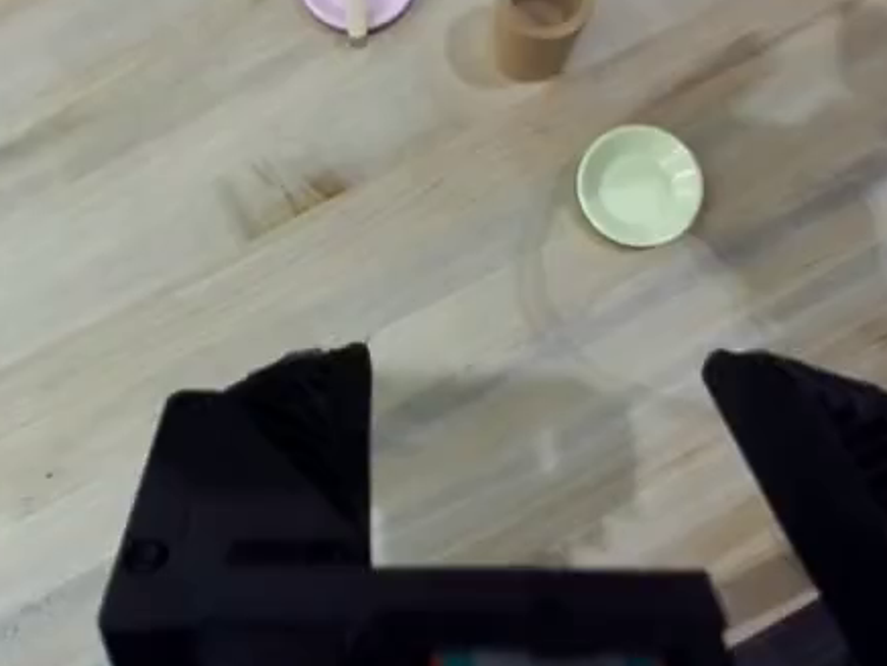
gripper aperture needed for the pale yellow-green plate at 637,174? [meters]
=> 0.078 m
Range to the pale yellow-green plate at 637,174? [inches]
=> 18.8 in
